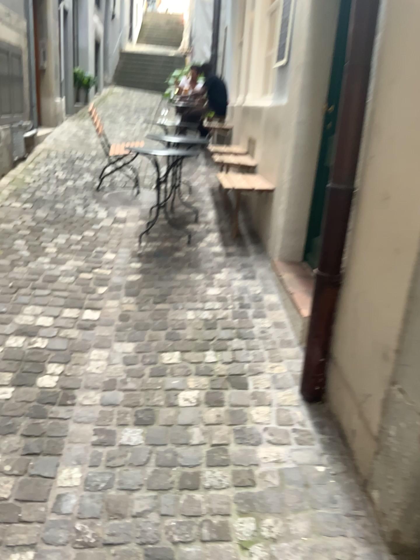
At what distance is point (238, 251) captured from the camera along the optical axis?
376 cm

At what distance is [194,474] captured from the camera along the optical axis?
179 centimetres

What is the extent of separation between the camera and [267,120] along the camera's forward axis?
439 cm

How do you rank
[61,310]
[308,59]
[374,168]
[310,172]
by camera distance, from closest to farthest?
[374,168] < [61,310] < [308,59] < [310,172]

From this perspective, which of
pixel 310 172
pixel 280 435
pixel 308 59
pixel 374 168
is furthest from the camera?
pixel 310 172

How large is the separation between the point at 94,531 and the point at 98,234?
2775mm

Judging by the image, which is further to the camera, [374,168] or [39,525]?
[374,168]

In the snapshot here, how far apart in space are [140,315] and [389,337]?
1629mm

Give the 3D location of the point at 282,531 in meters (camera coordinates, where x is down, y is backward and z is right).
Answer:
(0.88, -1.60, 0.25)

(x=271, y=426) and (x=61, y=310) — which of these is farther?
(x=61, y=310)

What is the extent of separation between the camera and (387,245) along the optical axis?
5.27 feet

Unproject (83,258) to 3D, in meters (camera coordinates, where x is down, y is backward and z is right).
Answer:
(-0.12, -3.51, -0.94)

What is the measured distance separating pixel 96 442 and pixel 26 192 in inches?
139

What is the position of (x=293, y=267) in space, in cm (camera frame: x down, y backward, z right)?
(-5, -328, 59)

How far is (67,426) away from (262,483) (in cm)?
84

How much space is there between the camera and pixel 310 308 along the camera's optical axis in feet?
6.92

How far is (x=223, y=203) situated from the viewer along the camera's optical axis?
4762 mm

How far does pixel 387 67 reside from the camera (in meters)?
1.63

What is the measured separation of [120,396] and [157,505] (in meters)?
0.62

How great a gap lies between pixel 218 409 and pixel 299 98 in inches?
84.0

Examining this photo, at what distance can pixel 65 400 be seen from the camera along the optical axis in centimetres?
212

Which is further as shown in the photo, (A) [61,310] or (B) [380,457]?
(A) [61,310]

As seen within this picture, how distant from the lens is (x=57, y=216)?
4.25 meters
